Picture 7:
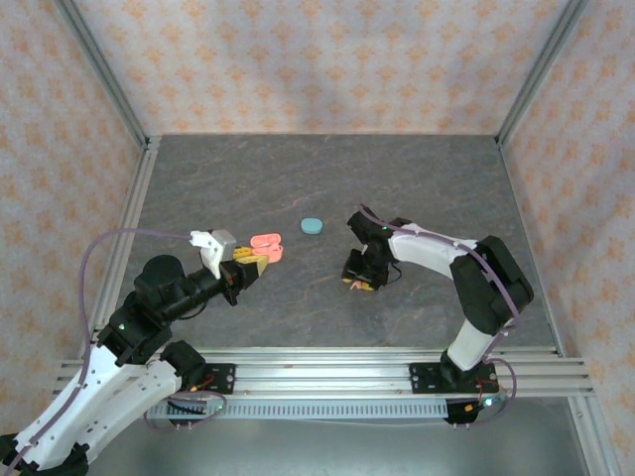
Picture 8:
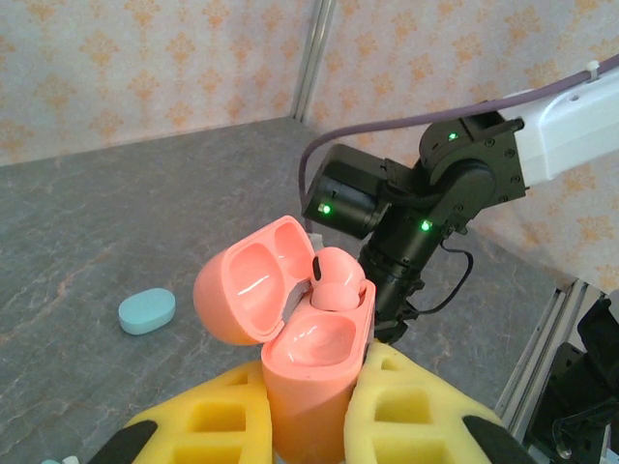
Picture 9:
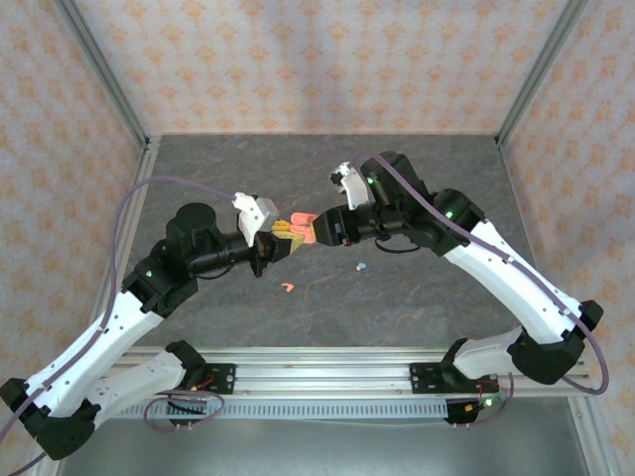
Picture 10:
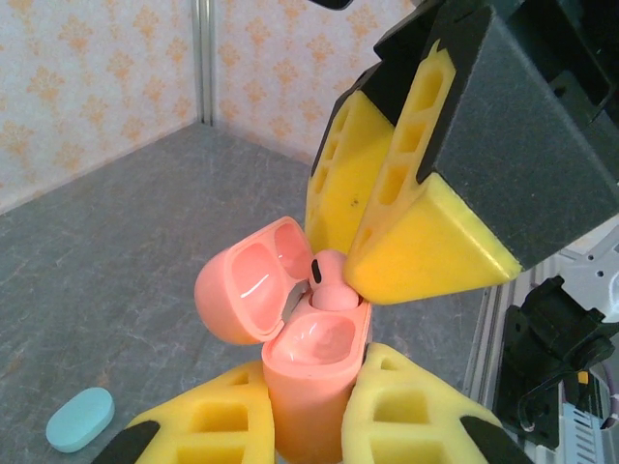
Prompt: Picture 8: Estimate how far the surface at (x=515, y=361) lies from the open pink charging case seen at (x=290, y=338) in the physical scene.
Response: Around 52.9 cm

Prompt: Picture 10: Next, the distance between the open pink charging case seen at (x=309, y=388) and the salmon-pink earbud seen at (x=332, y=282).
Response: Around 3.6 cm

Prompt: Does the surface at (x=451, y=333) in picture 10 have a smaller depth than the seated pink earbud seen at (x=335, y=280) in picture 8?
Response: No

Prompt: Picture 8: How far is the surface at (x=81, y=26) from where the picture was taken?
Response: Around 55.2 cm

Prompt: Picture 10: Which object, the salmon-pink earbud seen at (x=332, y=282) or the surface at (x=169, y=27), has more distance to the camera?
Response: The surface at (x=169, y=27)

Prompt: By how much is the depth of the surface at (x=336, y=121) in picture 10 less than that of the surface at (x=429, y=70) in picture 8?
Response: 61.5 cm

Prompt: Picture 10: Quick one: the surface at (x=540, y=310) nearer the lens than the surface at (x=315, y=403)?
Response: No

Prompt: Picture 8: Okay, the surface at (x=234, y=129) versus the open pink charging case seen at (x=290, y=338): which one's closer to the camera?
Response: The open pink charging case seen at (x=290, y=338)

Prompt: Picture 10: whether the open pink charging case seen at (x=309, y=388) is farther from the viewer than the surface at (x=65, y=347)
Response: No

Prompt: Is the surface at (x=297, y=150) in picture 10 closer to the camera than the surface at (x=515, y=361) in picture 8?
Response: No

